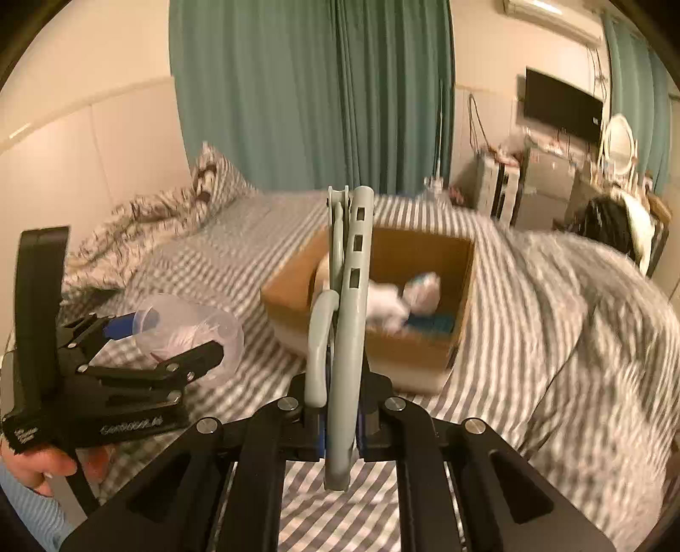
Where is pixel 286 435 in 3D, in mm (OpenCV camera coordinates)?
(-16, 46, 69)

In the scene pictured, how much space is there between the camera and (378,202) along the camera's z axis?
0.65 metres

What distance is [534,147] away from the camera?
117.9 centimetres

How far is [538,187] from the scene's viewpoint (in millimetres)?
1277

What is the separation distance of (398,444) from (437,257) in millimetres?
321

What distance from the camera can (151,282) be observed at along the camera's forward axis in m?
0.40

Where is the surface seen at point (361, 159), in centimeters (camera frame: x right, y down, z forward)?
(19.3, -109.7, 209.6)

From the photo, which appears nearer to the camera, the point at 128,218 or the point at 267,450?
the point at 267,450

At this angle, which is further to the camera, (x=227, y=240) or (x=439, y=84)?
(x=439, y=84)

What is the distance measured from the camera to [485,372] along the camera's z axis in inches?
11.08

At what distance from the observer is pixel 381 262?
400 millimetres

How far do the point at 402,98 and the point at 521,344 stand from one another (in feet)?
6.83

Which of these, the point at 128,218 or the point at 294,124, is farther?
the point at 294,124

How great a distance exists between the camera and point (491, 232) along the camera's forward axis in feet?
1.69

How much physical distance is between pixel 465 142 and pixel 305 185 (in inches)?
50.69

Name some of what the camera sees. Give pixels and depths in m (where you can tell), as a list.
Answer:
- open brown cardboard box [382,339]: 0.224 m
- bunched checked blanket [573,319]

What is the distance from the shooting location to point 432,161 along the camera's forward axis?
1.90m

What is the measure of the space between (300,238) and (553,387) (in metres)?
0.53
